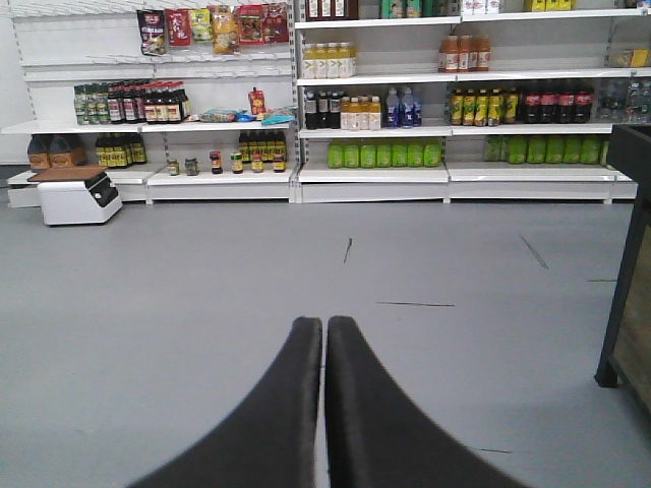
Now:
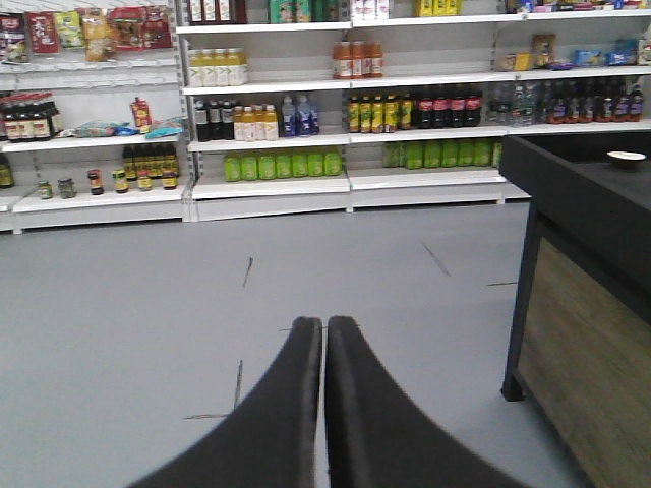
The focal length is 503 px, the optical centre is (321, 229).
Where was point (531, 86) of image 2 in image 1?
[648, 83]
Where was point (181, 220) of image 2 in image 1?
[287, 200]
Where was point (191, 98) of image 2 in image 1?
[302, 88]
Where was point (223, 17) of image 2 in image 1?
[337, 13]
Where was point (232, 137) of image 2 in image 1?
[338, 126]
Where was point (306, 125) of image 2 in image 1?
[409, 116]
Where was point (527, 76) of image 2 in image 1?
[644, 73]
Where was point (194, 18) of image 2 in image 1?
[311, 14]
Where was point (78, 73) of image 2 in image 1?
[206, 64]
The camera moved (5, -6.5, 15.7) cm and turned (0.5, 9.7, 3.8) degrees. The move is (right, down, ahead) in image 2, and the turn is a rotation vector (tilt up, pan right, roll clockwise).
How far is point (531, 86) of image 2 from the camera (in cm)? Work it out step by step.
Same point in image 1: (648, 83)
Lens distortion: small
Corrected for the turn = (648, 83) rotated by (-0.5, -9.7, -3.8) degrees = (528, 83)
Parallax in x = 528 - 531 = -3 px, too small to triangulate
Estimated depth ≈ 293.0 cm
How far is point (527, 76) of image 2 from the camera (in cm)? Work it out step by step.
Same point in image 1: (644, 73)
Lens distortion: small
Corrected for the turn = (644, 73) rotated by (-0.5, -9.7, -3.8) degrees = (524, 74)
Parallax in x = 524 - 527 = -3 px, too small to triangulate
Estimated depth ≈ 284.3 cm
